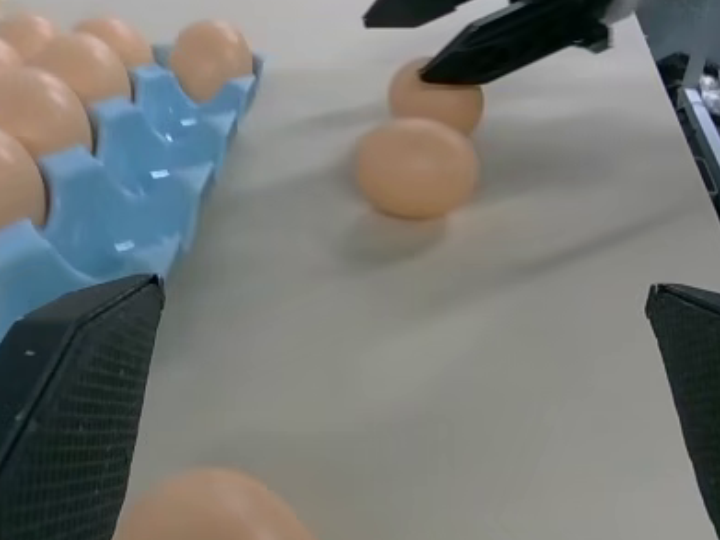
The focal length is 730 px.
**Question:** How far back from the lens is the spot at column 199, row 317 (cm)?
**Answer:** 22.8 centimetres, roughly.

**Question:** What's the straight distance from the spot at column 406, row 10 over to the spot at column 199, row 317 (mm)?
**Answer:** Straight line: 235 millimetres.

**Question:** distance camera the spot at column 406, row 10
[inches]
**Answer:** 15.2 inches.

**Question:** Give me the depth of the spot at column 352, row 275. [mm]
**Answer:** Maybe 251 millimetres.

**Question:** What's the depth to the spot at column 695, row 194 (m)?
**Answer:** 0.313 metres from the camera.

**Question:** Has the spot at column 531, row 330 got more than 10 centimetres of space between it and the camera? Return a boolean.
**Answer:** true

